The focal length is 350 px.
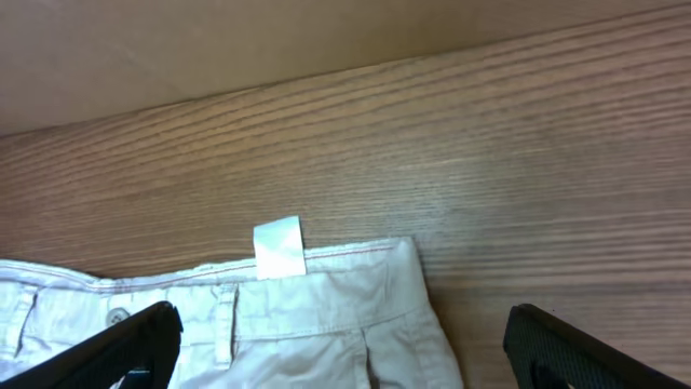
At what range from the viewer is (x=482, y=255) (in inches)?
8.77

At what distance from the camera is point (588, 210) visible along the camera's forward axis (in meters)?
0.213

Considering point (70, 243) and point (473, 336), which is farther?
point (70, 243)

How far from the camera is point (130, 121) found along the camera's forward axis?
31.1 centimetres

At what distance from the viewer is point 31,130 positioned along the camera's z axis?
0.326 meters

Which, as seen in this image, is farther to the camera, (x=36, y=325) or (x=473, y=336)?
(x=36, y=325)

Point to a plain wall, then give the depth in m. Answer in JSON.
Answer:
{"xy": [216, 43], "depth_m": 0.221}

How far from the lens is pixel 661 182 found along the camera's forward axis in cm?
20.7

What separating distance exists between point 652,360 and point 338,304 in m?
0.181

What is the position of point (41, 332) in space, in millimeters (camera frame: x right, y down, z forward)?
(-253, 117, 292)

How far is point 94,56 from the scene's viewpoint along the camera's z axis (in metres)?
0.223

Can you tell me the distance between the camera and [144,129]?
0.307 m

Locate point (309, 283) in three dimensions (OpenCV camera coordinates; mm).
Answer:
(-23, 63, 246)

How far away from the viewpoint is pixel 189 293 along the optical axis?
26.5 cm

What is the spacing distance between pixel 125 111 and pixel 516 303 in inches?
13.34

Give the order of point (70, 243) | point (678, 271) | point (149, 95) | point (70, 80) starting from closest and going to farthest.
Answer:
point (678, 271) < point (70, 80) < point (149, 95) < point (70, 243)

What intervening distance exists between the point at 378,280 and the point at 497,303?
7.5cm

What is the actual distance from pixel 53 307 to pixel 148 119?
0.178 metres
